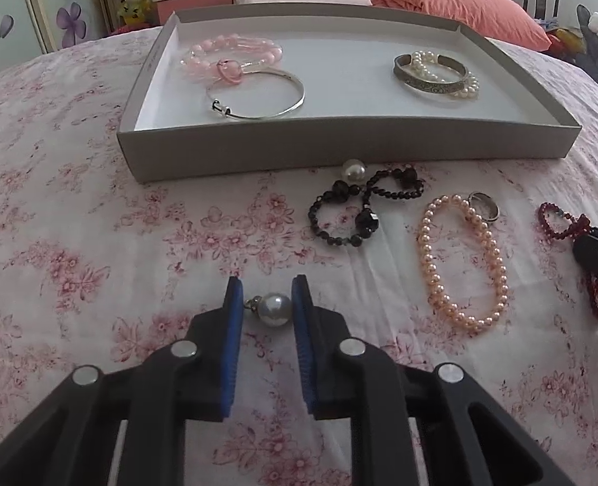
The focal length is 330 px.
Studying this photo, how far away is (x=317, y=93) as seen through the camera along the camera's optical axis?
21.0 cm

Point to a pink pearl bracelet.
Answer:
(464, 264)

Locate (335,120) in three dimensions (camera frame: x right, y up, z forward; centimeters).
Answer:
(1.7, 5.6, 14.2)

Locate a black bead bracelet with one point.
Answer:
(361,201)

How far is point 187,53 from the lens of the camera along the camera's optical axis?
228mm

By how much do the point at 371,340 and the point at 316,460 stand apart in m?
0.051

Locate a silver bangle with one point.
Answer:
(255, 101)

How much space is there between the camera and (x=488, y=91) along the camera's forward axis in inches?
9.53

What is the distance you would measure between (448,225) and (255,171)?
0.105m

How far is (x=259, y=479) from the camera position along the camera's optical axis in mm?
91

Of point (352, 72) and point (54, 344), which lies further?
point (352, 72)

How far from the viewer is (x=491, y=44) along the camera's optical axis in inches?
9.78

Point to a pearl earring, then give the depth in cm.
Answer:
[273,310], 12.0 cm

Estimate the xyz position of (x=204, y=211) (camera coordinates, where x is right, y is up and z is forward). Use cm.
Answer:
(-4.5, 1.5, 15.1)

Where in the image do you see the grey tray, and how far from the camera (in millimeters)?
[348, 151], 161 millimeters

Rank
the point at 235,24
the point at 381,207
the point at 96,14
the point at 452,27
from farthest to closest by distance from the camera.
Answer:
the point at 96,14 → the point at 452,27 → the point at 235,24 → the point at 381,207

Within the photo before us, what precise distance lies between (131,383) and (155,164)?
0.115 metres

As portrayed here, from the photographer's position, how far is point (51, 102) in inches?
8.04

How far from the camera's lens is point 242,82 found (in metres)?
0.213

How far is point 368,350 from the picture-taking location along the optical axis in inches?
3.04

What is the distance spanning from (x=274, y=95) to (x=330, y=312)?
0.165 metres

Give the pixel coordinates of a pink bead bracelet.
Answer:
(234, 54)

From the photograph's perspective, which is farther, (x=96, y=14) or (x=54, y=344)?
(x=96, y=14)
